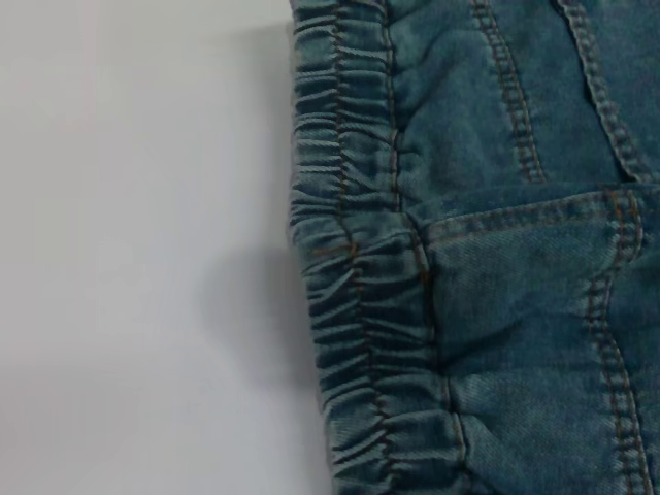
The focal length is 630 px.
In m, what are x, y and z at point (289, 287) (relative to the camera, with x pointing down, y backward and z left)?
(0.015, -0.246, 0.013)

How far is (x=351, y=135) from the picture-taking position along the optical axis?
0.265 m

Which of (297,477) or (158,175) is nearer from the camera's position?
(297,477)

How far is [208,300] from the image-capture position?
24.3 centimetres

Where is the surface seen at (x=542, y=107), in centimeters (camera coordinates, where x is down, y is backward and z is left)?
(-6.4, -28.4, -9.9)

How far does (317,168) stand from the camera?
257 mm

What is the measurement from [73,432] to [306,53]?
18.0 centimetres

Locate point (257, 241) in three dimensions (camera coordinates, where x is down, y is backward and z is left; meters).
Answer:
(-0.003, -0.254, 0.027)

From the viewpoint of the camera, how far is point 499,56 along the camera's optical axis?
0.957 feet

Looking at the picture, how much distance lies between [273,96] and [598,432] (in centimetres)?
18.9

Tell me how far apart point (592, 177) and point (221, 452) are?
0.191 meters

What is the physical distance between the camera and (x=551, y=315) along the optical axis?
0.231 meters

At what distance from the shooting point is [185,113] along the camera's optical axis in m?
0.279

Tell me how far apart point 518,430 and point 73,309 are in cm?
16.7

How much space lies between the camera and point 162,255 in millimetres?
250

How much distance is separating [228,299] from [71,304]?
59 millimetres

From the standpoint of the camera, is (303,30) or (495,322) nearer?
(495,322)

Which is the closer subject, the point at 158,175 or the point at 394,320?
the point at 394,320

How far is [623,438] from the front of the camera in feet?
0.712

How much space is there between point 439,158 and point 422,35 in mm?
64

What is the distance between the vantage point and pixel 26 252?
24.8 centimetres
